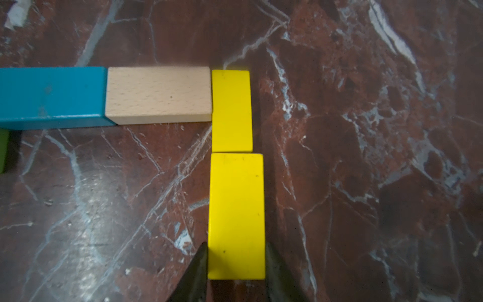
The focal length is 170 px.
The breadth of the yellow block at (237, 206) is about 30 mm.
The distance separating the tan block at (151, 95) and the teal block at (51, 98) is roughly 52 mm.
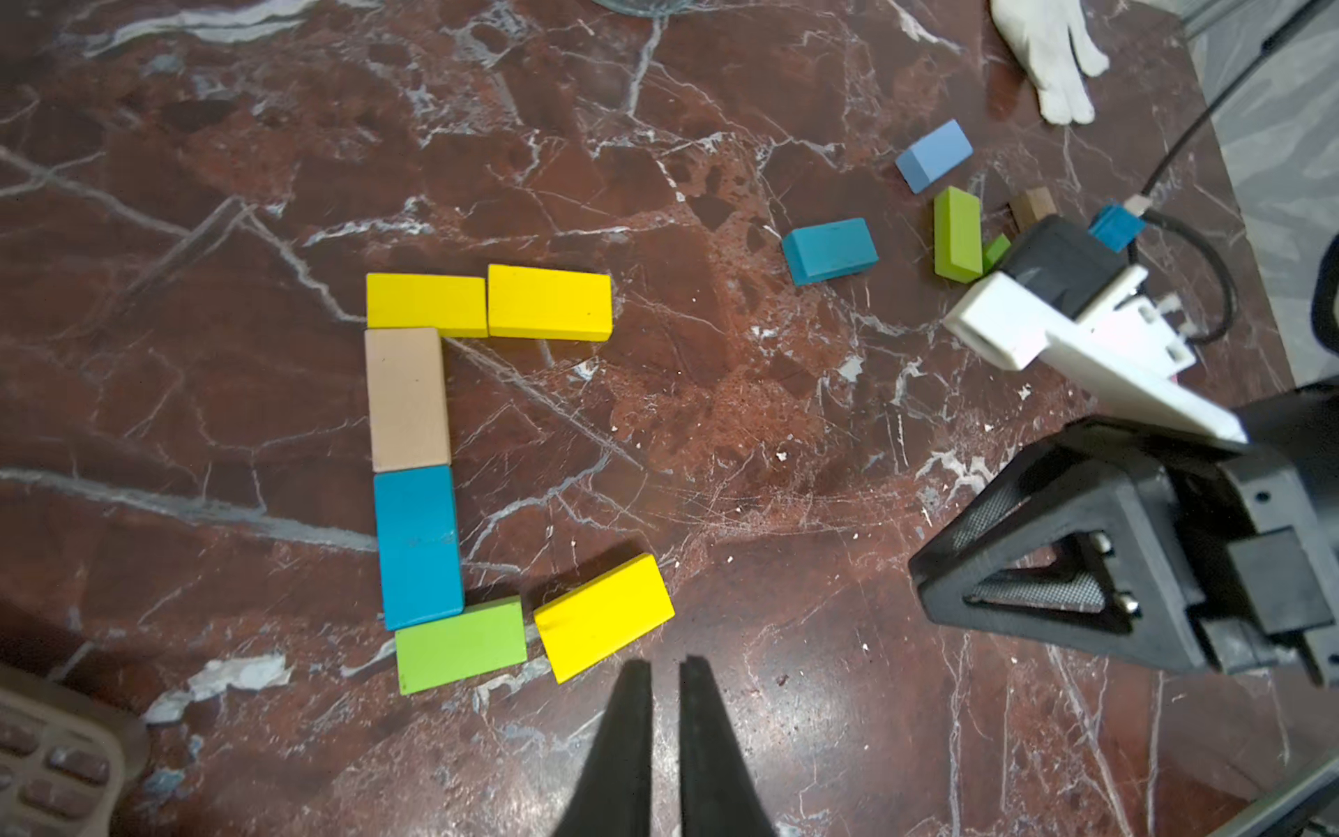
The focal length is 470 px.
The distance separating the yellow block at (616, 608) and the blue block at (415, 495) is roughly 101 mm.
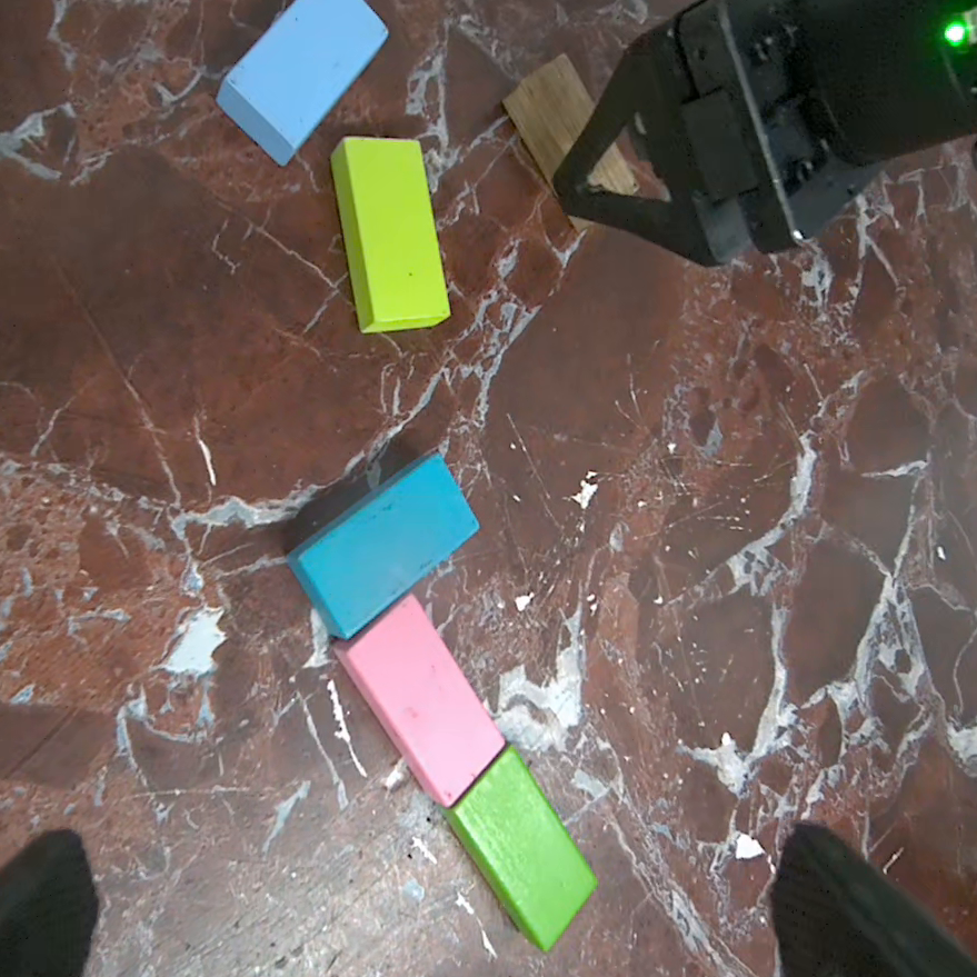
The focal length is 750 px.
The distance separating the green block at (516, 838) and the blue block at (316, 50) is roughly 258 mm.
